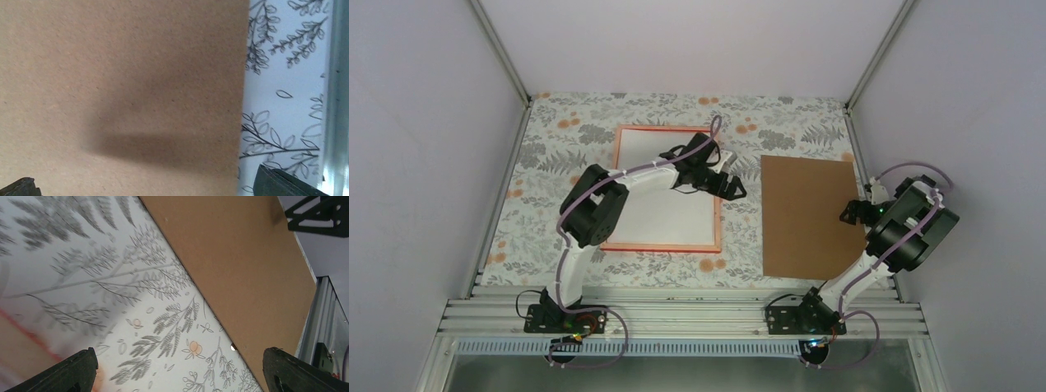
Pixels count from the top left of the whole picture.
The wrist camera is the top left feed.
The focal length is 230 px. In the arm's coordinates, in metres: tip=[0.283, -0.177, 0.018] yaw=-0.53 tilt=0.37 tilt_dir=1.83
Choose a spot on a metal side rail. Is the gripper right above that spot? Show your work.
Metal side rail: pixel (347, 83)
Spot straight below the gripper: (156, 175)
Error right in the picture ≈ 0.068 m
Error up in the picture ≈ 0.043 m
Picture right, in the arm's axes = (cos(yaw), sin(yaw)) = (cos(-0.53), sin(-0.53)) = (0.863, -0.506)
Picture up, in the arm's axes = (-sin(yaw), cos(yaw)) = (0.506, 0.863)
Move = error right · picture right + error up · picture up = 0.068 · (0.863, -0.506) + 0.043 · (0.506, 0.863) = (0.080, 0.003) m
Target = tip + move = (0.283, -0.177) + (0.080, 0.003) = (0.363, -0.174) m
Distance to move = √(0.080² + 0.003²) = 0.080 m
Lined up (within 0.02 m)? 0.080 ≥ 0.02, so no
